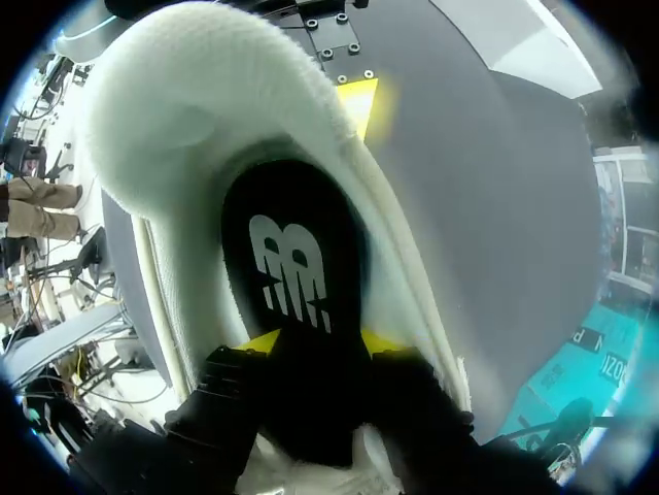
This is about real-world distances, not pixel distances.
<question>Judging from the image, how far is point (493, 352) from point (330, 265)?</question>
<answer>19 centimeters</answer>
<question>Judging from the image, how far is point (453, 137) from point (411, 203)?</question>
<answer>4 centimeters</answer>
<question>Judging from the image, how far is point (160, 355) from point (454, 144)?</question>
<answer>28 centimeters</answer>
<question>Tell me: point (330, 265) or point (160, 355), which is nearer the camera?</question>
<answer>point (330, 265)</answer>
<question>Point (400, 175) is how far from the camera?</question>
<answer>10 centimeters</answer>
<question>I need to know if point (454, 144) is closer than 5 centimeters to the camera.</question>
<answer>no</answer>
